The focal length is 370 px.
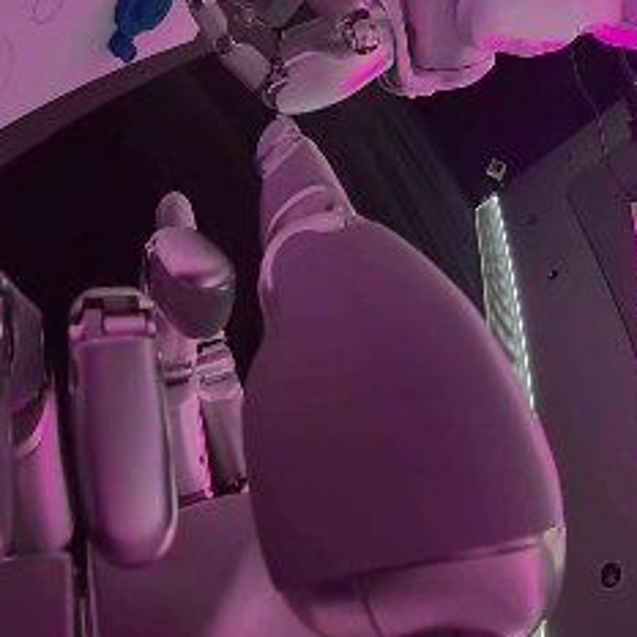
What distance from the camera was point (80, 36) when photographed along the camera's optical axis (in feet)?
0.661

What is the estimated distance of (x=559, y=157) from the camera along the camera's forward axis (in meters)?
2.309

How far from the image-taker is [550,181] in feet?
7.373

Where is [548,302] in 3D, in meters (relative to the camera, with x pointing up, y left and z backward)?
(0.046, -1.204, -1.741)

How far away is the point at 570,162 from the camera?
2.188 metres

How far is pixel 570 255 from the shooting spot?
1784mm

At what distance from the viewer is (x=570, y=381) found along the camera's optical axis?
1.414 m

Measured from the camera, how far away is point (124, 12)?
21.4 centimetres

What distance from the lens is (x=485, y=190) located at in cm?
264.6

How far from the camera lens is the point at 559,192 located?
6.952 feet

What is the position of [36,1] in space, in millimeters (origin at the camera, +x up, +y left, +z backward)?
(147, 162, -140)

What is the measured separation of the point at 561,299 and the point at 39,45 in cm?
208.5

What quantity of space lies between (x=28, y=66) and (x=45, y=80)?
0.093 ft

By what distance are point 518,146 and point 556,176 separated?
0.388 metres

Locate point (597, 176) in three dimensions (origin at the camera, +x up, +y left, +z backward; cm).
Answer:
(66.3, -178.1, -190.4)
